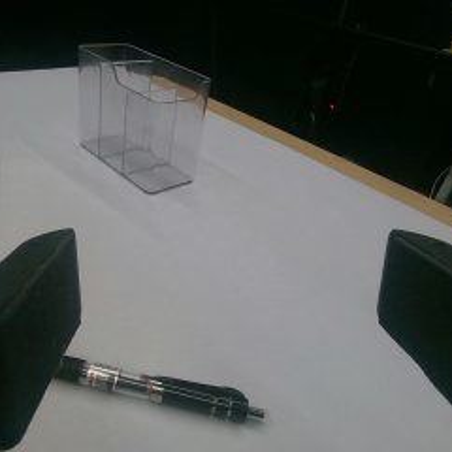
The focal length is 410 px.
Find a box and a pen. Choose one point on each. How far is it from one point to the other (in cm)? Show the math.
Box: at (144, 96), depth ≈ 33.4 cm
Pen: at (221, 402), depth ≈ 19.9 cm
Difference across the image ≈ 19.9 cm
Depth difference = 33.4 − 19.9 = 13.5 cm
Distance = √(difference across the image² + depth difference²) = √(19.9² + 13.5²) = 24.0 cm
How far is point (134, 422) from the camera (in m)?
0.193
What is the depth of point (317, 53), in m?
1.837
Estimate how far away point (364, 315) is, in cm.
28.1
